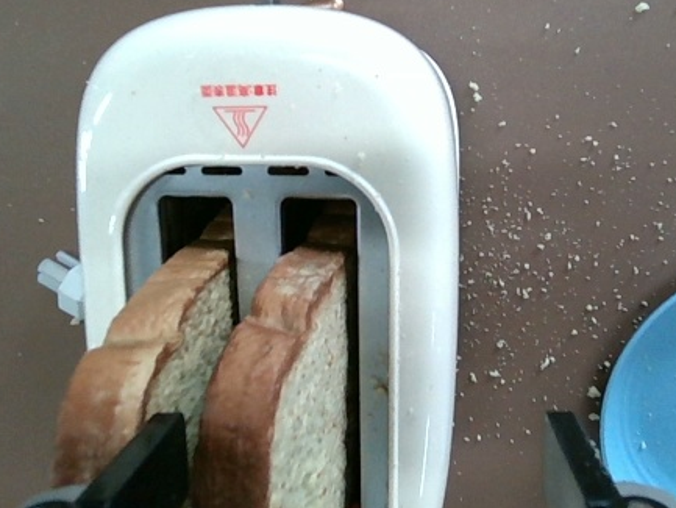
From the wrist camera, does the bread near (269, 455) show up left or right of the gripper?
Left.
